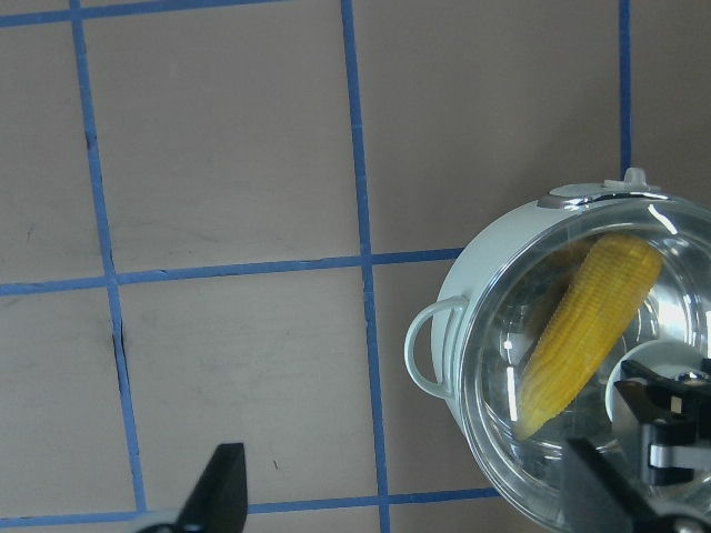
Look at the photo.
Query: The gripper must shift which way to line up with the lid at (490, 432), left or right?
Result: Right
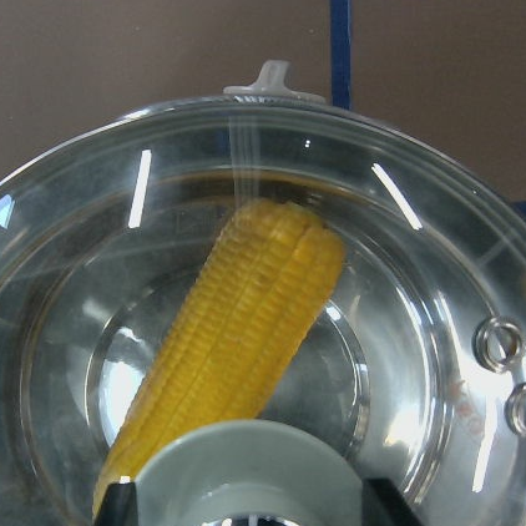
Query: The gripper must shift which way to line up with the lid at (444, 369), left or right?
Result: Right
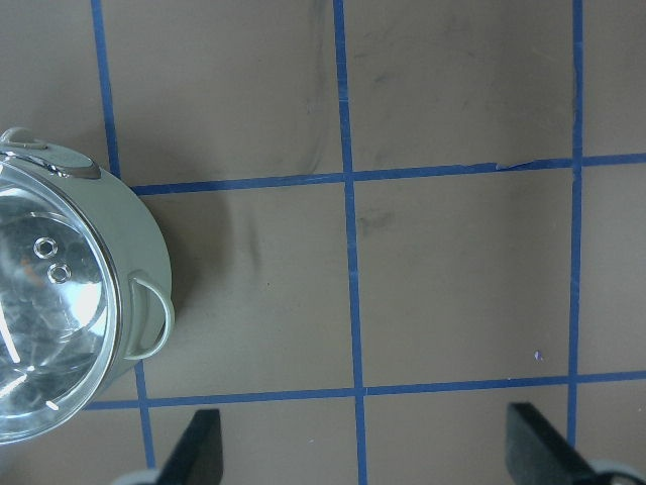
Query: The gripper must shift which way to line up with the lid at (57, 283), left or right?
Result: Left
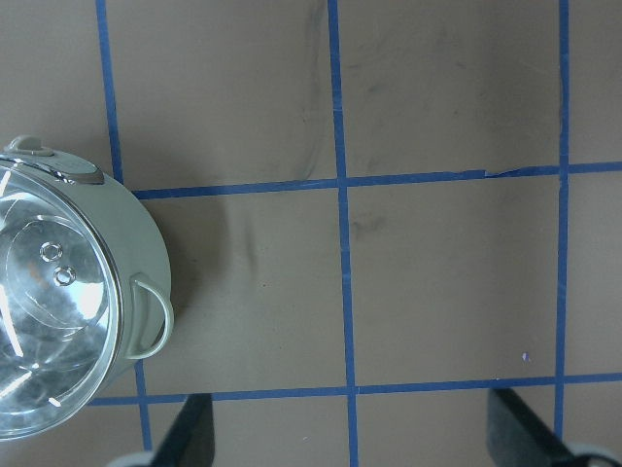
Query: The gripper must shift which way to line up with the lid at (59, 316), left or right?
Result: Left
